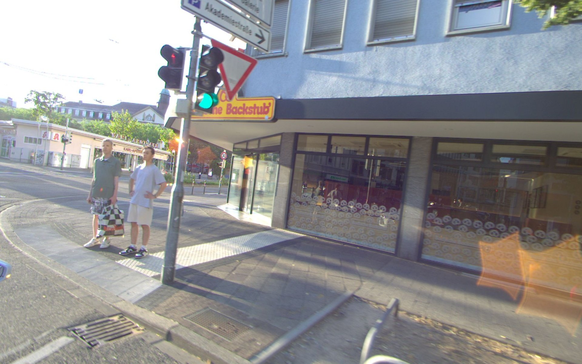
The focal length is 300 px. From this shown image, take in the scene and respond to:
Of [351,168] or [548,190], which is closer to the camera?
[548,190]

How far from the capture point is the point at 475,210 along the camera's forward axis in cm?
1504

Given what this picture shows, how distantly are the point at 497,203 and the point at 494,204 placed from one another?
0.44ft

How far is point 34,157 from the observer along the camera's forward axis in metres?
27.1

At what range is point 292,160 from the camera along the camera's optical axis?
8.43m

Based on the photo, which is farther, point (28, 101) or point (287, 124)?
point (28, 101)

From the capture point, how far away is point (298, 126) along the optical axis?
746 centimetres

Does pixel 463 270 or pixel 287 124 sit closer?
pixel 463 270

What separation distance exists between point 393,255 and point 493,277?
6.37ft

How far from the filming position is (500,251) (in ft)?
19.8

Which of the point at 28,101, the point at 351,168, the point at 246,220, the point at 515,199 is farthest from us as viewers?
the point at 28,101

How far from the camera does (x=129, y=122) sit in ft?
173

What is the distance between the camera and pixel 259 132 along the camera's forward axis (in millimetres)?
9078

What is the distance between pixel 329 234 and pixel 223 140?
7.19 meters

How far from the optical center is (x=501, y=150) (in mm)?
8680

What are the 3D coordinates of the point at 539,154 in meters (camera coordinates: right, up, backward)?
(7.03, 0.96, -8.50)

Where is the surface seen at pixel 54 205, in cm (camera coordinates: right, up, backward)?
(-690, -44, -868)

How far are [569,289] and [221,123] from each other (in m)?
8.50

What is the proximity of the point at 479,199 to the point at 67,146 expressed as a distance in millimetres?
37256

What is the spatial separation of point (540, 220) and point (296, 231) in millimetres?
7659

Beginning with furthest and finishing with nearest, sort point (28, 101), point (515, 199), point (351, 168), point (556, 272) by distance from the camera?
point (28, 101) → point (515, 199) → point (351, 168) → point (556, 272)

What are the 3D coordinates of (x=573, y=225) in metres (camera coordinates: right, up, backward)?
(8.43, -1.02, -8.95)

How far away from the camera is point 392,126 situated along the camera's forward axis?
238 inches
